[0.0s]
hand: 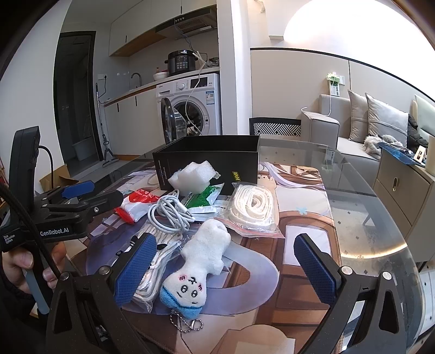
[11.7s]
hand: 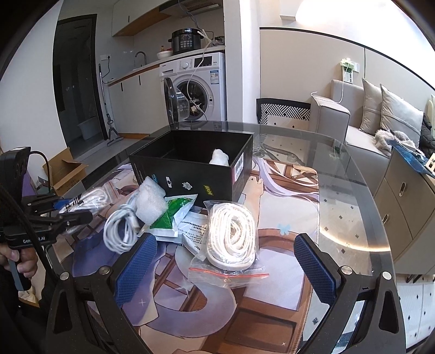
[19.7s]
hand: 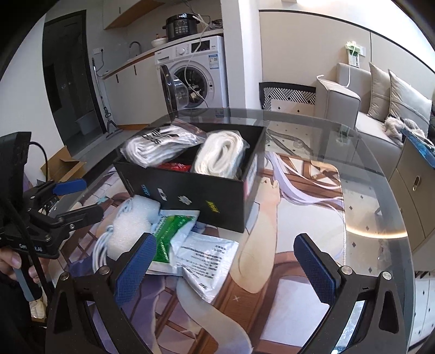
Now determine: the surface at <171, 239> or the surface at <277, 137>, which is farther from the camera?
Farther: the surface at <277, 137>

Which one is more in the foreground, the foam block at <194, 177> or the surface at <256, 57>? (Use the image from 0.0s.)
The foam block at <194, 177>, by the look of it.

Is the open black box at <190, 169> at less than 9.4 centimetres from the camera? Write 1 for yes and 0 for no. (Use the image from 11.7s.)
0

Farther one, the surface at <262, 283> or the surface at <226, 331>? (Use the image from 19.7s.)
The surface at <262, 283> sits farther back.

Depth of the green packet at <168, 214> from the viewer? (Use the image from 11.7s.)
Its depth is about 19.6 centimetres.

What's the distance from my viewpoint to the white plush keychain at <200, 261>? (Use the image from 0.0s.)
The depth is 12.6 centimetres.

